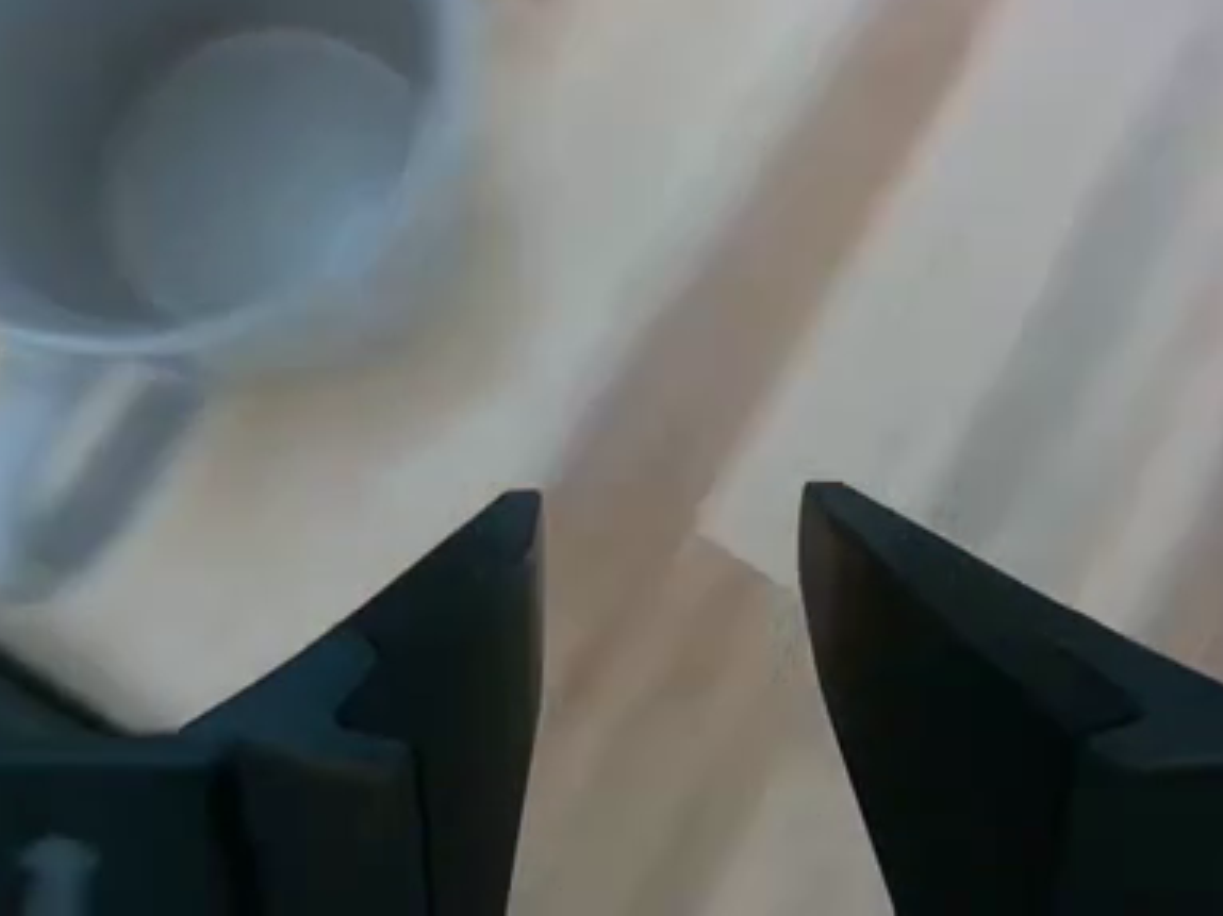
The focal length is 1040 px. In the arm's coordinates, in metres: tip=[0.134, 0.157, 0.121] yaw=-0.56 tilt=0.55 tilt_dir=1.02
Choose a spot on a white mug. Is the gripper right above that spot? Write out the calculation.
White mug: at (126, 52)
Going straight down, the gripper lands at: (621, 549)
Error right in the picture ≈ -0.110 m
Error up in the picture ≈ 0.107 m
Picture right, in the arm's axes = (cos(yaw), sin(yaw)) = (cos(-0.56), sin(-0.56)) = (0.847, -0.531)
Picture up, in the arm's axes = (-sin(yaw), cos(yaw)) = (0.531, 0.847)
Move = error right · picture right + error up · picture up = -0.110 · (0.847, -0.531) + 0.107 · (0.531, 0.847) = (-0.036, 0.149) m
Goal = tip + move = (0.134, 0.157) + (-0.036, 0.149) = (0.098, 0.306) m
Length of the move = √((-0.036)² + 0.149²) = 0.153 m
Lined up (within 0.02 m)? 0.153 ≥ 0.02, so no
